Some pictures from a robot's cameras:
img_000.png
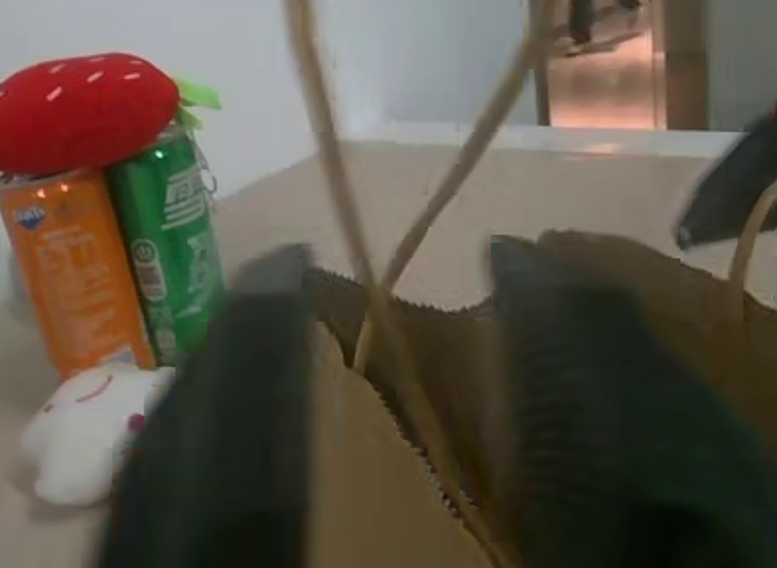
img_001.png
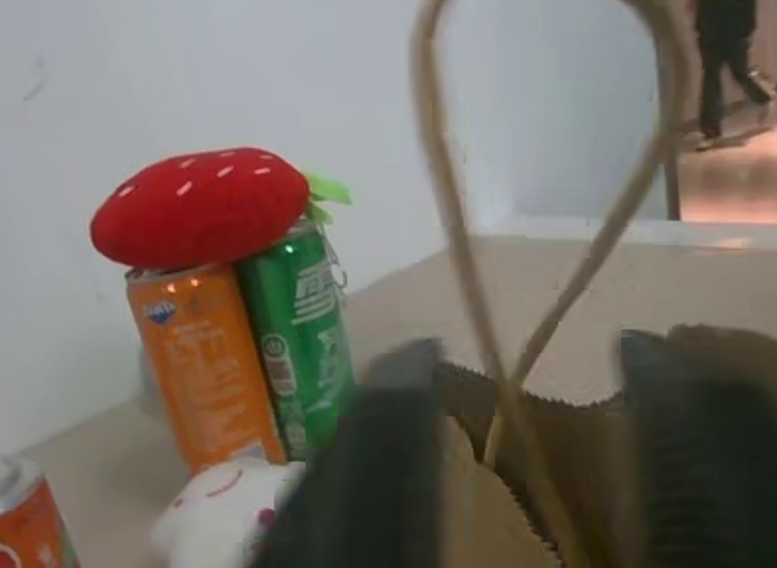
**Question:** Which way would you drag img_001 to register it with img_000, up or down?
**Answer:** up

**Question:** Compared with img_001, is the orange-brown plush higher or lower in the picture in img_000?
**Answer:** higher

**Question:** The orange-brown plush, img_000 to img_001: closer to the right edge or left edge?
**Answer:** right edge

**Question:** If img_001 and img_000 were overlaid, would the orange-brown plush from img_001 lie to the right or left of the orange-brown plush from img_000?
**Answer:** right

